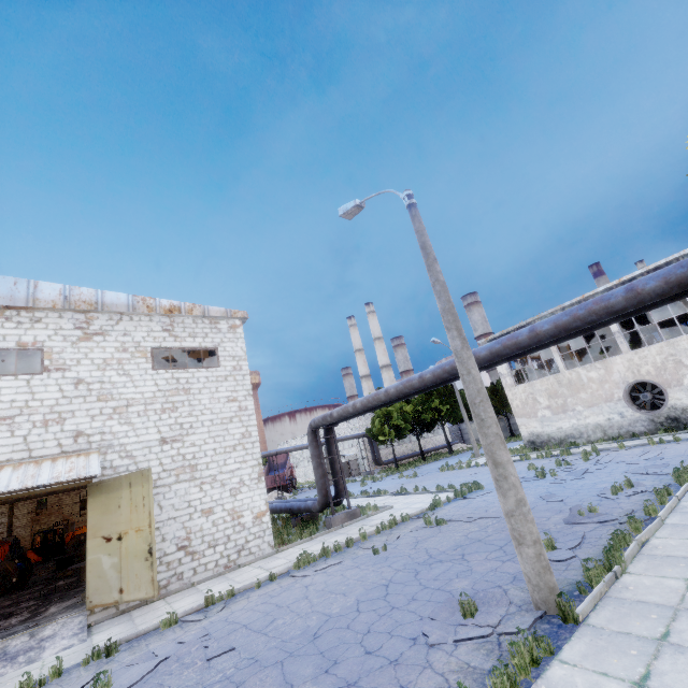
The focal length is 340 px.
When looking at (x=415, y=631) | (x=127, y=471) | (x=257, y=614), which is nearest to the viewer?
(x=415, y=631)

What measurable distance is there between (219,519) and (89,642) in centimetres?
517

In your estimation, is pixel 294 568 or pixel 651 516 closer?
pixel 651 516

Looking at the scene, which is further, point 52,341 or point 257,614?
point 52,341

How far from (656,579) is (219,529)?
13.6m

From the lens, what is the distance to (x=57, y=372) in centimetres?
1294

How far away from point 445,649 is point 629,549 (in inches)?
180

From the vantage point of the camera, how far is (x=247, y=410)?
650 inches

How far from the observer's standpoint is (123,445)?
13.2 m

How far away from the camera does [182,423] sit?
48.2 feet

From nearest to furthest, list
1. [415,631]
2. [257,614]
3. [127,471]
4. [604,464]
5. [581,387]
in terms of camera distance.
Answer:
[415,631] < [257,614] < [127,471] < [604,464] < [581,387]

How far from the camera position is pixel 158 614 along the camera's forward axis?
10.4m

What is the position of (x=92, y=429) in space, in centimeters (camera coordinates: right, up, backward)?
(-941, -320, -1290)

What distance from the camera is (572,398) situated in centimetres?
2552

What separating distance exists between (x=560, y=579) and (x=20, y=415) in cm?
1645

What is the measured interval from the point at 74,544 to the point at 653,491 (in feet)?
116

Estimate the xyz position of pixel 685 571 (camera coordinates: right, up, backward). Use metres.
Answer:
(6.03, -4.02, -6.08)

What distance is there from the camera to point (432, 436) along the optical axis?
180 feet

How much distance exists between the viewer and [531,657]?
4691 millimetres

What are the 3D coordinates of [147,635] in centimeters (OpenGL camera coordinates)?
(-507, -755, -890)

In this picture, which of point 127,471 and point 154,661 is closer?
point 154,661

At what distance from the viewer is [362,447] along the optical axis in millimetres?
46531

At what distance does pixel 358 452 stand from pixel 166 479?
36133 millimetres
